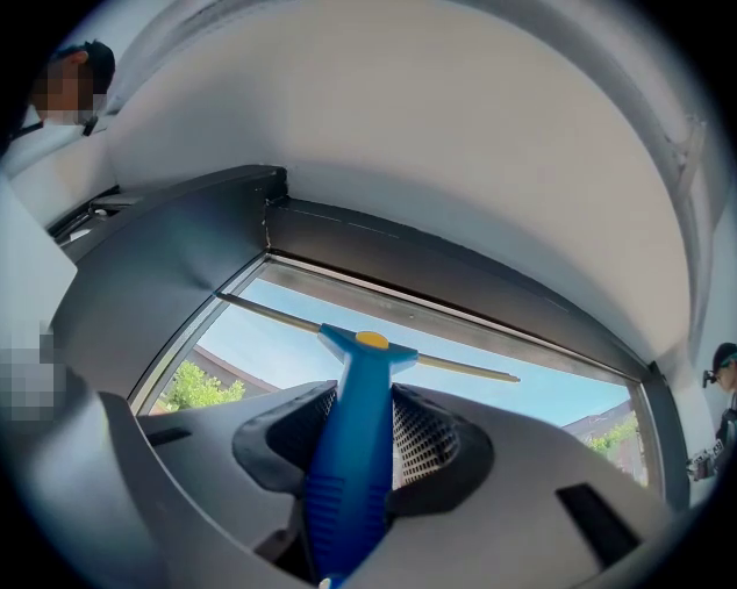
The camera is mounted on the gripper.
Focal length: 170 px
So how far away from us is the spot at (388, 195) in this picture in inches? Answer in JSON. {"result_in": 7.9}
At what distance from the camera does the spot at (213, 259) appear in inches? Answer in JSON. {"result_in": 5.8}
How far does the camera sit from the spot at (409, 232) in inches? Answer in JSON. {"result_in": 8.4}
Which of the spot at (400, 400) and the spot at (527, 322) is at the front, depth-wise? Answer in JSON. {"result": "spot at (400, 400)"}
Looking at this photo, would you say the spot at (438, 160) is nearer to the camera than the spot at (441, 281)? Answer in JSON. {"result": true}
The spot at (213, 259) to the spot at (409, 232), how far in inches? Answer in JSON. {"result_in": 9.1}
